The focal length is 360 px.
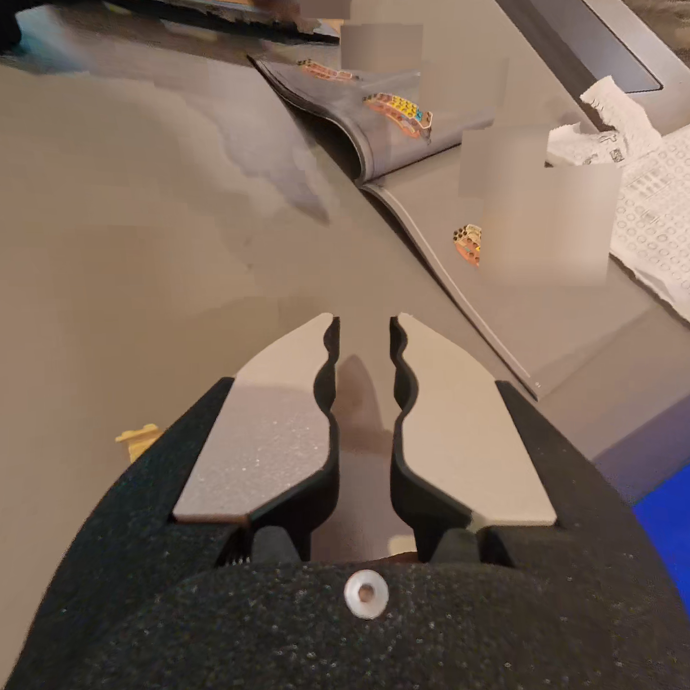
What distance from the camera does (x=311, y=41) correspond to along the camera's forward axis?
32.8cm

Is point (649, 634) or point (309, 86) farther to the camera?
point (309, 86)

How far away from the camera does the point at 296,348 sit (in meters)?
0.11

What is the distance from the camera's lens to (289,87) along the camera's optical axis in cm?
28.6

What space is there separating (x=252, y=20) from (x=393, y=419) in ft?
1.15

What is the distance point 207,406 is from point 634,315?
11.30 inches

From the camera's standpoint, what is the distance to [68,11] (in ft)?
1.01

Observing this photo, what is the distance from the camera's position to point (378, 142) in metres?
0.24

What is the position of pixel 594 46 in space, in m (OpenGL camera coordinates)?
(0.280, 0.331, -0.386)

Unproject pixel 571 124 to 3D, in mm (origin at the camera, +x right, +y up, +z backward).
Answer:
(213, 205, -325)

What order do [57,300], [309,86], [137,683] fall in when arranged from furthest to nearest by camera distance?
[309,86] > [57,300] > [137,683]

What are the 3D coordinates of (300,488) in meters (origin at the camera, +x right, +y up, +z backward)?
(-0.008, -0.027, -0.068)

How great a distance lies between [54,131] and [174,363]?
19.2 cm

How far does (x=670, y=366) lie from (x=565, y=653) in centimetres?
26.9

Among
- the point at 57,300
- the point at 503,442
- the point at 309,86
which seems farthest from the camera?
the point at 309,86

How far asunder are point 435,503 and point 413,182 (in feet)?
0.79

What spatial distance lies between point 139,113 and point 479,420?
0.32 metres

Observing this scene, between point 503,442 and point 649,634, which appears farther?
point 503,442

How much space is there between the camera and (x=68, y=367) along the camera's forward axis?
0.20m

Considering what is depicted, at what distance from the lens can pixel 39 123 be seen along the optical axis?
0.26 meters

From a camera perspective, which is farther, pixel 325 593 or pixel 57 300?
pixel 57 300

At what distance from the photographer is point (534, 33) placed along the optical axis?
38.2cm

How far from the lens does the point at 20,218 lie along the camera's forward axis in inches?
8.90
